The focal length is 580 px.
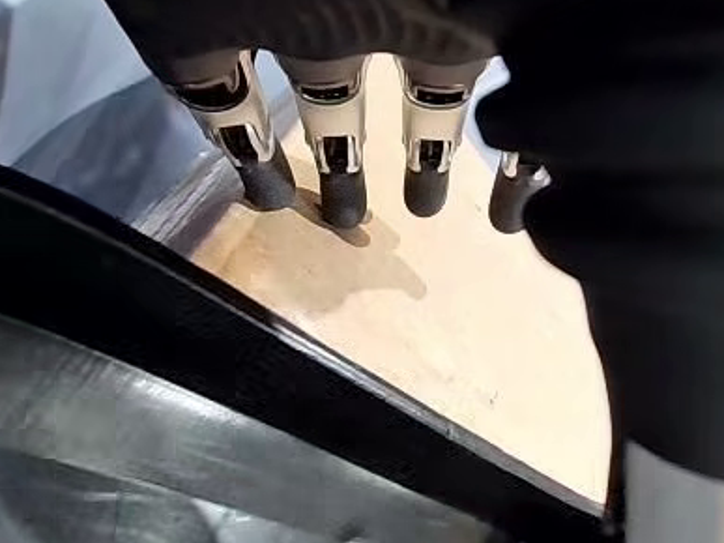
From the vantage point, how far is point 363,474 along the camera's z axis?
15.3cm

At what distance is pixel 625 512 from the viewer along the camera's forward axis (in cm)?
7.6

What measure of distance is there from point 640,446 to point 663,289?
0.021m

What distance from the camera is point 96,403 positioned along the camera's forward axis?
131 millimetres

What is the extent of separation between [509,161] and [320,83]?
0.166 feet

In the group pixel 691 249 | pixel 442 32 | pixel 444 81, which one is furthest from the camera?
pixel 444 81

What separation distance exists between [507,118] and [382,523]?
0.391 feet

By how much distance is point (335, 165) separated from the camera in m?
0.174

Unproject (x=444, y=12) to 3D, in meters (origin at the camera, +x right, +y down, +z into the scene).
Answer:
(0.009, -0.029, 0.071)

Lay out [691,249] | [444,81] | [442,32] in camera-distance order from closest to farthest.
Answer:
[691,249]
[442,32]
[444,81]

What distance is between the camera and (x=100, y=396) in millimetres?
132

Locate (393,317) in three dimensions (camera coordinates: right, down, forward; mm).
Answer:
(12, 17, 215)

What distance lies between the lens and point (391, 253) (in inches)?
8.90

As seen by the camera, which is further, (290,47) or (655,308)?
(290,47)

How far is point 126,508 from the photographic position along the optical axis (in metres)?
0.125

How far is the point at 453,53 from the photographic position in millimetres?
92

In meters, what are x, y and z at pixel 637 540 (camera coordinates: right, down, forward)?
(0.035, 0.034, 0.070)

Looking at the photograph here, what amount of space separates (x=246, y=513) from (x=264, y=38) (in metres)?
0.103

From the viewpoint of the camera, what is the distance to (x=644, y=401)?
0.206ft

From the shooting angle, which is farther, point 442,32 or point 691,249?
point 442,32

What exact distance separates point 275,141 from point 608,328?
0.378 ft

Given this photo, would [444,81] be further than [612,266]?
Yes
